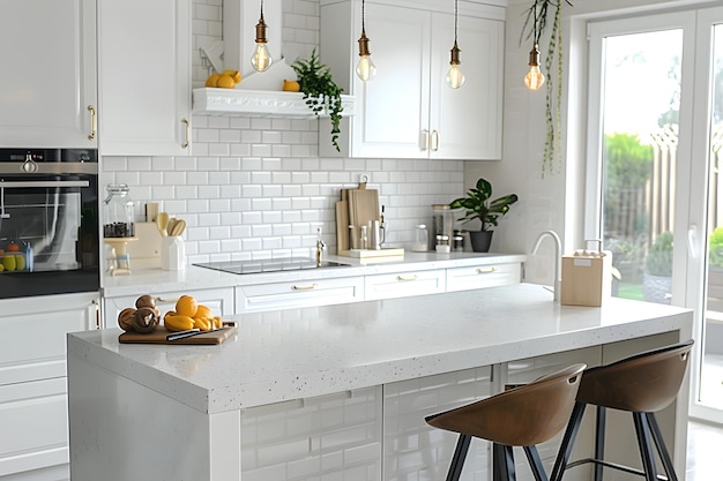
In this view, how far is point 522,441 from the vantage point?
2.94m

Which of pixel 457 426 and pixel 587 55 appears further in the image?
pixel 587 55

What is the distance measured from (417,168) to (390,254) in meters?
0.90

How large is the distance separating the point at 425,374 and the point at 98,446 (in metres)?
1.13

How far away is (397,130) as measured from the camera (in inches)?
235

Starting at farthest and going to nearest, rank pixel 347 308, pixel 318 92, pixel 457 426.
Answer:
pixel 318 92 → pixel 347 308 → pixel 457 426

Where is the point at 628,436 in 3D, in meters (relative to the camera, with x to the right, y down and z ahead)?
(1.21, 0.89, 4.20)

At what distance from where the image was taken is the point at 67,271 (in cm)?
448

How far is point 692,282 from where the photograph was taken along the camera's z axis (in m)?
5.68

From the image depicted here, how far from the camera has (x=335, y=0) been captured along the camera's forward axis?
581 cm

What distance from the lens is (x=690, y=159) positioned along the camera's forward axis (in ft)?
18.5

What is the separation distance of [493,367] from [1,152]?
243 cm

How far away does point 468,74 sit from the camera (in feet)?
20.7

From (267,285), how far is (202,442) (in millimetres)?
2649

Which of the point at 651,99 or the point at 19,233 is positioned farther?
the point at 651,99

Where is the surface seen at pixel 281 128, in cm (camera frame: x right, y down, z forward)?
(-50, -70, 584)

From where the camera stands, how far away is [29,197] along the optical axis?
436cm

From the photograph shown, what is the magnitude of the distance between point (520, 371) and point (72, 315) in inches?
85.9

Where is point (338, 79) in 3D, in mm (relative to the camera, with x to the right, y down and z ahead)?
(-141, -1012, 5812)

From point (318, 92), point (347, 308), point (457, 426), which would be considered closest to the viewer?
point (457, 426)

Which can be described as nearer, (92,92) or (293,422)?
(293,422)

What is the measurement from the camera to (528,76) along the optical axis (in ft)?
12.9

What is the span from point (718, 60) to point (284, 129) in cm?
266
